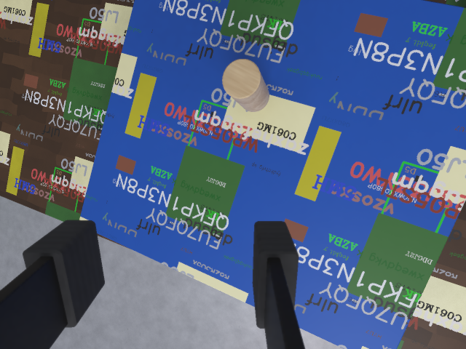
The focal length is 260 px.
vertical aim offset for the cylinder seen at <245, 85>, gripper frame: 5.6 centimetres up.
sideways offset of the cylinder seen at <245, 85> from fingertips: 2.5 centimetres to the right.
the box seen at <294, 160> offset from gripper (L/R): 6.0 centimetres to the right.
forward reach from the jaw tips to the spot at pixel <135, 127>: 13.3 centimetres.
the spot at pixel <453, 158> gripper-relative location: 15.0 centimetres to the right; 1.5 centimetres up; 7.7 centimetres forward.
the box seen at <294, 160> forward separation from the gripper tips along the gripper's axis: 9.8 centimetres.
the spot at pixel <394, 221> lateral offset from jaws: 12.1 centimetres to the right.
